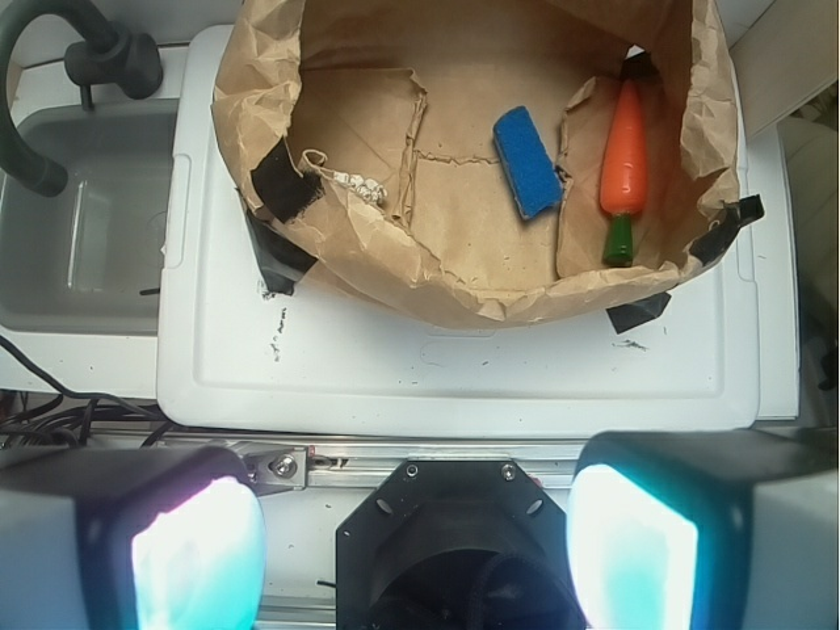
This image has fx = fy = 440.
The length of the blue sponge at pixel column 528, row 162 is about 7.2 centimetres.
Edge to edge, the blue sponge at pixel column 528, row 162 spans 2.9 centimetres.
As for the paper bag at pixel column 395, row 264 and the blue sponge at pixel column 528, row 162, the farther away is the blue sponge.
